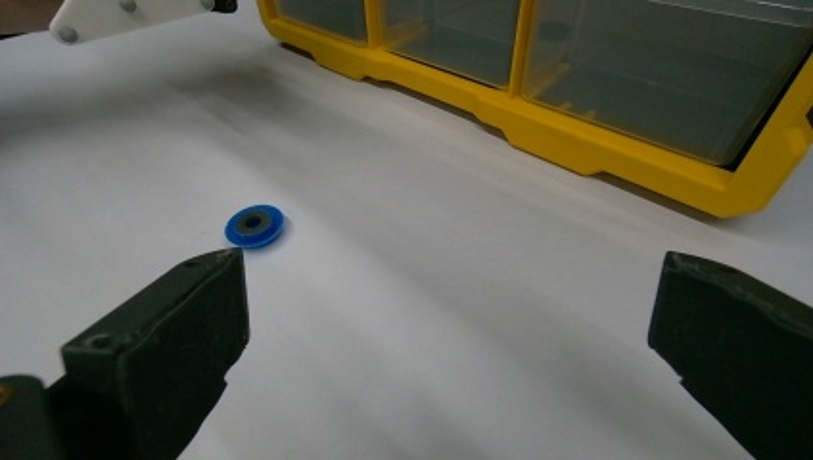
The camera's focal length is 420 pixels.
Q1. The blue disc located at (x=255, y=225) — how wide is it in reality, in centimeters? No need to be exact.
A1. 3 cm

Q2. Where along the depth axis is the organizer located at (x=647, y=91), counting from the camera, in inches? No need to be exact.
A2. 8 in

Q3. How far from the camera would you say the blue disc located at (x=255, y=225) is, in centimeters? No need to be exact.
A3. 22 cm

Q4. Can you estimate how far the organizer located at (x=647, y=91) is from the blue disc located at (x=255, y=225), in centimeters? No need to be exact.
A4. 21 cm

